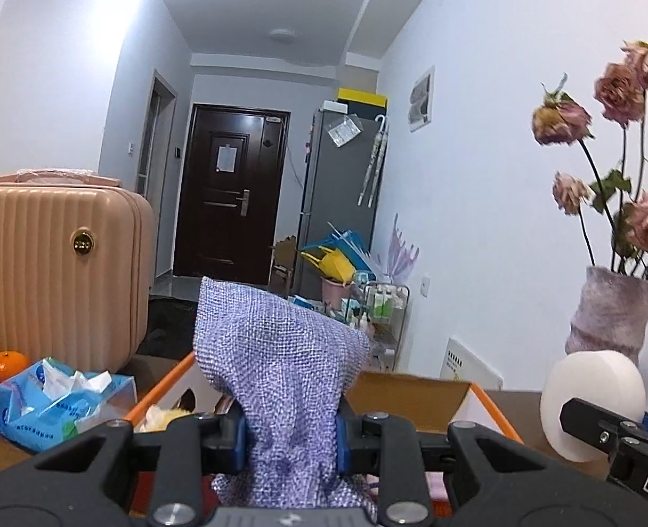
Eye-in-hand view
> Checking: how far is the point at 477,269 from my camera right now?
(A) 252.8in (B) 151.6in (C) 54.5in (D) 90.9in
(C)
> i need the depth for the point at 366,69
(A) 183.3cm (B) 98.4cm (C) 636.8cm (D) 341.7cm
(D)
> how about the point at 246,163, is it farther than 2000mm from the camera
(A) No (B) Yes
(B)
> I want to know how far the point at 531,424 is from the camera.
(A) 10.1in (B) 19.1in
(B)
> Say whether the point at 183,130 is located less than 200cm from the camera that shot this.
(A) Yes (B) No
(B)
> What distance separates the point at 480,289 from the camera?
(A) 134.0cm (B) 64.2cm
(A)
